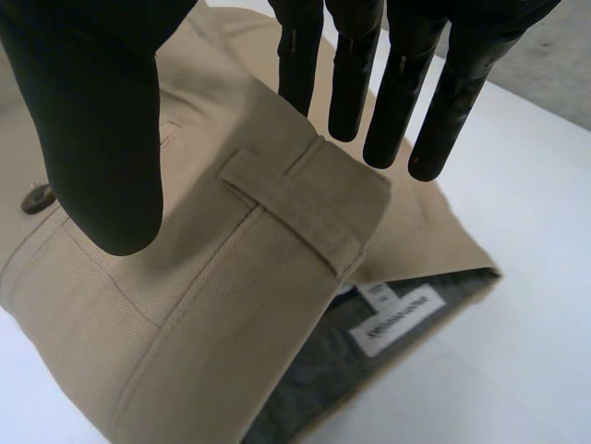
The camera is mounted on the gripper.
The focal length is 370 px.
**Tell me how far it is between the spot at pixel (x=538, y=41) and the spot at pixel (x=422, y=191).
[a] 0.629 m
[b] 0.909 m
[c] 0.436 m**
c

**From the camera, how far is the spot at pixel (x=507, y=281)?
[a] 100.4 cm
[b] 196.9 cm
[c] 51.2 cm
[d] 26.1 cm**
d

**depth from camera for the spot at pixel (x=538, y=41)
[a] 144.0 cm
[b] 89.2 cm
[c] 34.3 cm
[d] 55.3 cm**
d

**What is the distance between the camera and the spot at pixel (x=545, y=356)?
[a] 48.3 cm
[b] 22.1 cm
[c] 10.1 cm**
b

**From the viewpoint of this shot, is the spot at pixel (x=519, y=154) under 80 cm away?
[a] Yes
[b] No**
a

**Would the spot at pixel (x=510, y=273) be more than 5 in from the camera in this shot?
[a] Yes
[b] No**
a

